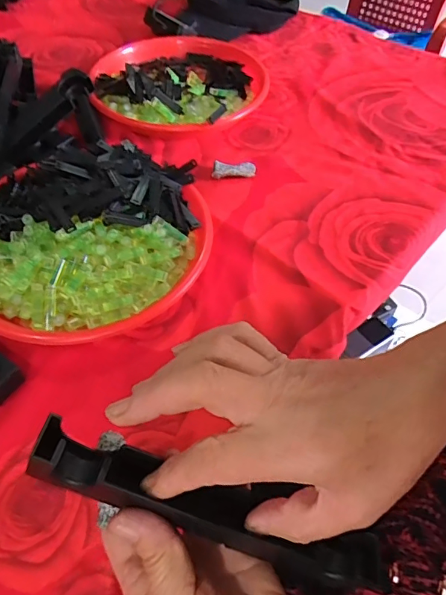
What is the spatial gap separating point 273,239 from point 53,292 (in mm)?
228

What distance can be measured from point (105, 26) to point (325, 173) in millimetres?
508

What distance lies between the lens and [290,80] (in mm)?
695

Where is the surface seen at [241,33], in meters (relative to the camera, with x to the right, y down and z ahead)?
(0.032, -0.444, 0.762)

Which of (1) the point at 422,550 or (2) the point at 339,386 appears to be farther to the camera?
(1) the point at 422,550

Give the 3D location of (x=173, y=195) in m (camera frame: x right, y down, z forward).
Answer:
(-0.051, -0.104, 0.465)

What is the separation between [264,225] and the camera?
1.660 ft

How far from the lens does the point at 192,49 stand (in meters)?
0.702

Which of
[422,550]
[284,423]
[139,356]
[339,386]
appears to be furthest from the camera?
[139,356]

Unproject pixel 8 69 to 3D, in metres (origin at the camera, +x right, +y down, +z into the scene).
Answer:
(-0.273, -0.291, 0.564)

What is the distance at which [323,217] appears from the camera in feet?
1.699

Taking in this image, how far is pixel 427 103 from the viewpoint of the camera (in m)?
0.674

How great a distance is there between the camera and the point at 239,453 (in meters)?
0.221

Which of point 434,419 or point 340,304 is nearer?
point 434,419

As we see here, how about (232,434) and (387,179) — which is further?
(387,179)

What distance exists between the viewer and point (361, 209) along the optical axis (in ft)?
1.740

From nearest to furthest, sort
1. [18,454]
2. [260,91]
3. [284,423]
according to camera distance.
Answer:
1. [284,423]
2. [18,454]
3. [260,91]

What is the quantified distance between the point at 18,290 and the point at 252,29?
2.026ft

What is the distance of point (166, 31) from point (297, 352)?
574mm

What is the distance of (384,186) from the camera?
55.4 cm

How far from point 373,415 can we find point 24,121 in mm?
518

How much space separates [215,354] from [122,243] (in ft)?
0.752

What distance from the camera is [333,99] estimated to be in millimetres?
670
